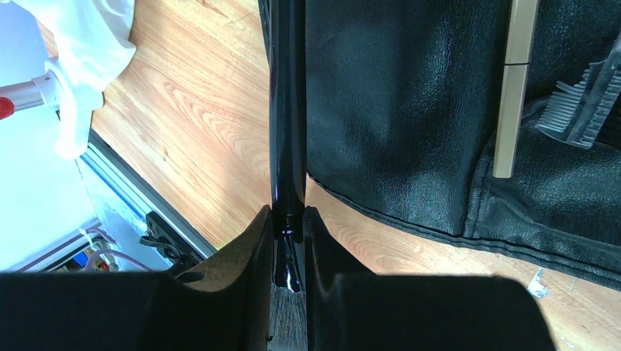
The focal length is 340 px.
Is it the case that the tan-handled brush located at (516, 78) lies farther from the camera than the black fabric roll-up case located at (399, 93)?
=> no
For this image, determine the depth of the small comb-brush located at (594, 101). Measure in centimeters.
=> 9.7
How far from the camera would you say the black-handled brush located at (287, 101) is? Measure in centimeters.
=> 12.0
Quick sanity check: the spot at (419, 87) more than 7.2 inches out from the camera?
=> no
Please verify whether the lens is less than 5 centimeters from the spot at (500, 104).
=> no
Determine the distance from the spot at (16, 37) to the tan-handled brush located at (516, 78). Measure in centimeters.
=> 48.4
